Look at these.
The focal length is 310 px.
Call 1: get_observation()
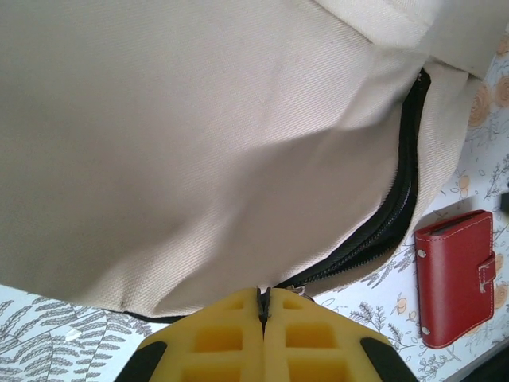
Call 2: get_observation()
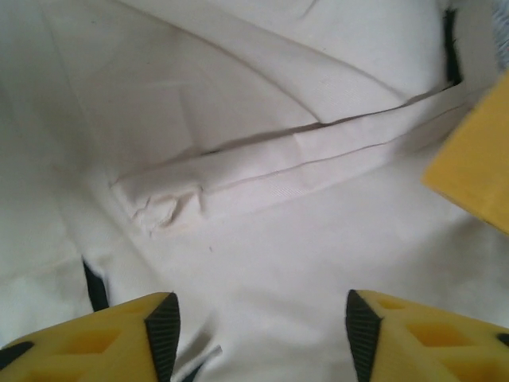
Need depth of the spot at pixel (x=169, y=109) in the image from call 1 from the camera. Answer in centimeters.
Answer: The spot at pixel (x=169, y=109) in the image from call 1 sits about 14.4 cm away.
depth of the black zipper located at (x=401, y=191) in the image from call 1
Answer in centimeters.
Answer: 16.7 cm, roughly.
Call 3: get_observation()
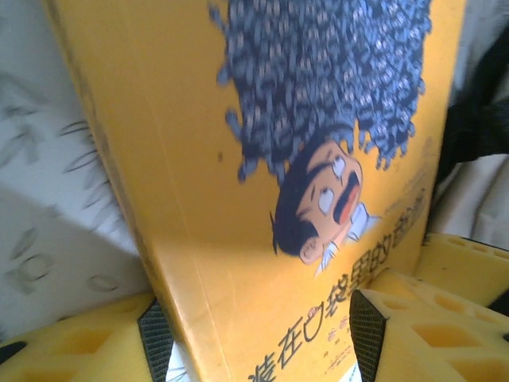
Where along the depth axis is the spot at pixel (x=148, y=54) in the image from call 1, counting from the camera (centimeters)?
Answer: Depth: 13.5 cm.
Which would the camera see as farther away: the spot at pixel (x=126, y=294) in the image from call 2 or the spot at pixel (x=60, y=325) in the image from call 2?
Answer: The farther one is the spot at pixel (x=126, y=294) in the image from call 2.
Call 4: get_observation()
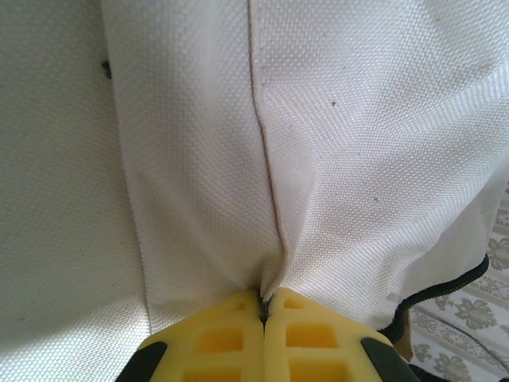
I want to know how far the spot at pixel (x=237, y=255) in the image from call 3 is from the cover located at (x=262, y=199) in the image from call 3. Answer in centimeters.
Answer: 1.7 cm
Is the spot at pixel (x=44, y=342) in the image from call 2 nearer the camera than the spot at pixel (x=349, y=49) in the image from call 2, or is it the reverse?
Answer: It looks like the spot at pixel (x=44, y=342) in the image from call 2 is nearer.
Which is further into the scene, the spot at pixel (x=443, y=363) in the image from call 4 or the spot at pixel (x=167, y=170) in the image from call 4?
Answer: It would be the spot at pixel (x=443, y=363) in the image from call 4.
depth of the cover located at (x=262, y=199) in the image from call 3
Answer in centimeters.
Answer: 8.4 cm or so.
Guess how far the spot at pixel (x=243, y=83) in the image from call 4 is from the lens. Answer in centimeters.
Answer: Around 7.6 cm.
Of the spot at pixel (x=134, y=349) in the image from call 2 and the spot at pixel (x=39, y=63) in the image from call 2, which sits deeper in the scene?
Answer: It's the spot at pixel (x=39, y=63) in the image from call 2.
